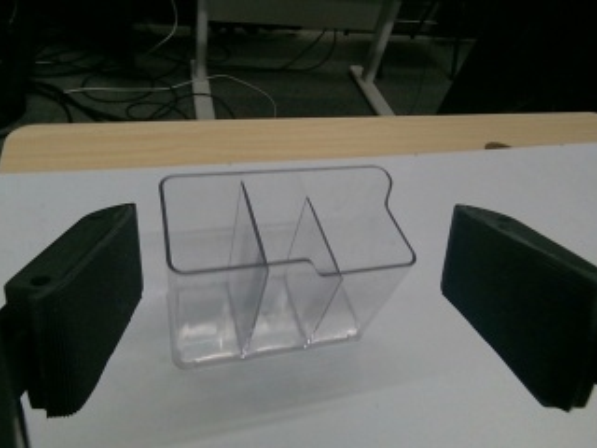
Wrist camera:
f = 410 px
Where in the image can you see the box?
(282, 271)

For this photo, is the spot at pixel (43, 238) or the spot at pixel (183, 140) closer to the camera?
spot at pixel (43, 238)

